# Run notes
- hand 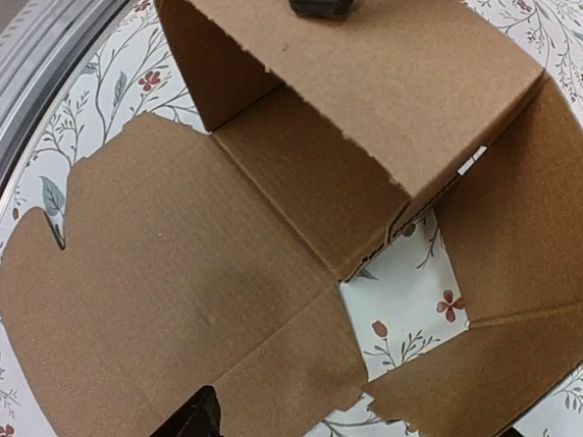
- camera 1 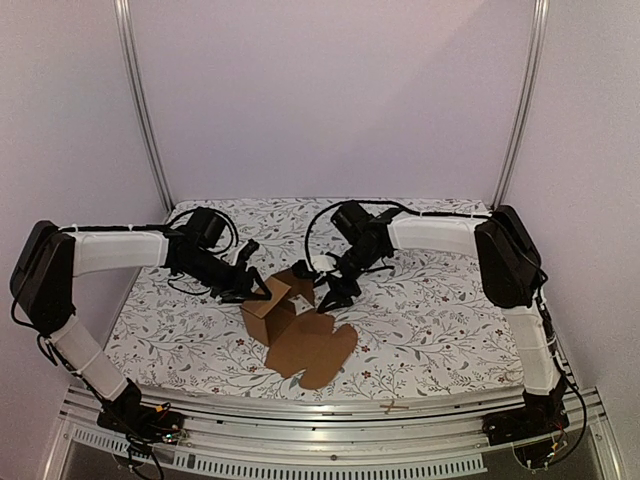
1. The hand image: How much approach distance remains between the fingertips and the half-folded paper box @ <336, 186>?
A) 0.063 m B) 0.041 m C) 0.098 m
C
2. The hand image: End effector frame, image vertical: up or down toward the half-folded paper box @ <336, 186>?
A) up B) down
A
